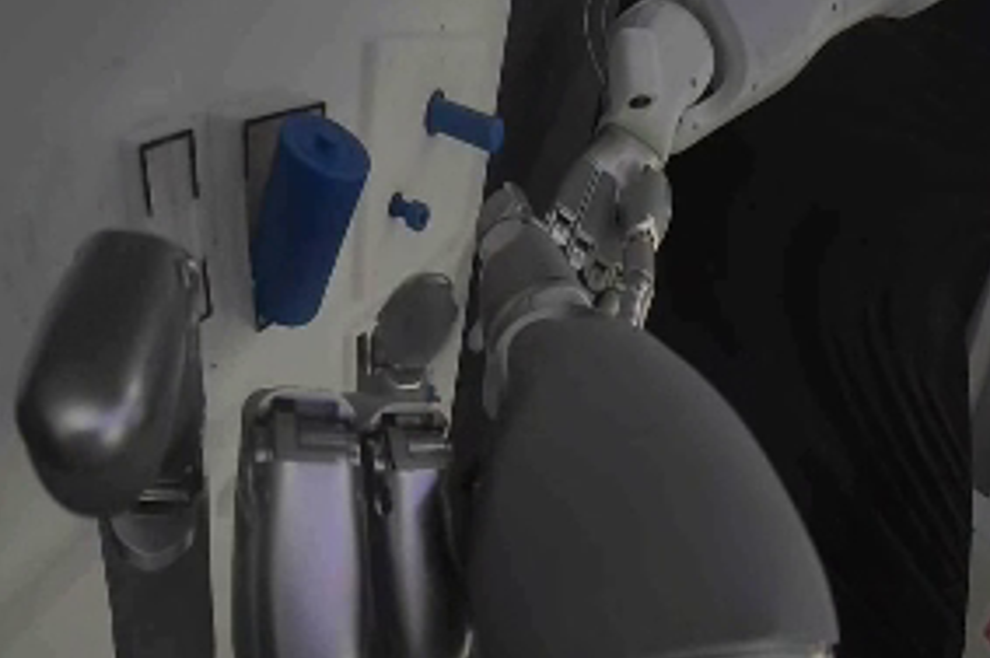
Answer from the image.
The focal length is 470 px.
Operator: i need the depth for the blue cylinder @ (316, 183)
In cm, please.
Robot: About 14.9 centimetres.
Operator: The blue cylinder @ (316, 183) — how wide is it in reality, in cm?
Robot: About 3.2 centimetres.
